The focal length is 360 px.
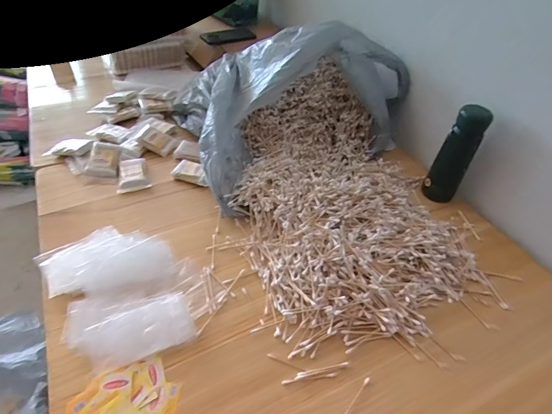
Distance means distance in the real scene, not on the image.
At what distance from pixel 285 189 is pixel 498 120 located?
373 millimetres

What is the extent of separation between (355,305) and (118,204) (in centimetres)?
45.0

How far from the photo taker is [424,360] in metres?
0.483

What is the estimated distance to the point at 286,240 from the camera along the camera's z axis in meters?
0.591

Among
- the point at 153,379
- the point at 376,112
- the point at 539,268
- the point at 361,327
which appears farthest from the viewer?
the point at 376,112

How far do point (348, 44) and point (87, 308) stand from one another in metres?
0.668

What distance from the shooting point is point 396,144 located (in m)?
0.798

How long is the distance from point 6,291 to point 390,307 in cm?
100.9

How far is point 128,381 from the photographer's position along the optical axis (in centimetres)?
44.9

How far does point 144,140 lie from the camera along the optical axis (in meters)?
0.757

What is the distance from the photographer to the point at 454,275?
0.561 metres

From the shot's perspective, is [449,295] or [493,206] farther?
[493,206]

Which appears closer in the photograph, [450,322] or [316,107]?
[450,322]

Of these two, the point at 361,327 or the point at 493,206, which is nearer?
the point at 361,327

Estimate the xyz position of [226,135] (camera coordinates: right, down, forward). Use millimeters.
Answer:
(-92, -134, 675)

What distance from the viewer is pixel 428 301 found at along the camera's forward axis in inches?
21.44

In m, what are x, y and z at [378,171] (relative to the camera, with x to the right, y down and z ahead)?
(0.204, -0.070, 0.719)

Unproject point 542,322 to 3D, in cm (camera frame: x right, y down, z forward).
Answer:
(36.6, 15.8, 49.6)

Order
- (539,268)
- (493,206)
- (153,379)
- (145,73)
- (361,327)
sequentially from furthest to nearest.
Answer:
(145,73) > (493,206) > (539,268) > (361,327) > (153,379)

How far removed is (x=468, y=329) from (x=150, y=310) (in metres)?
0.450

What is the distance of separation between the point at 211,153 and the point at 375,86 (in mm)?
361

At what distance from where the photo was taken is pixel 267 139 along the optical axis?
77.6 centimetres

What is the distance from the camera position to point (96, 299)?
50.8 cm
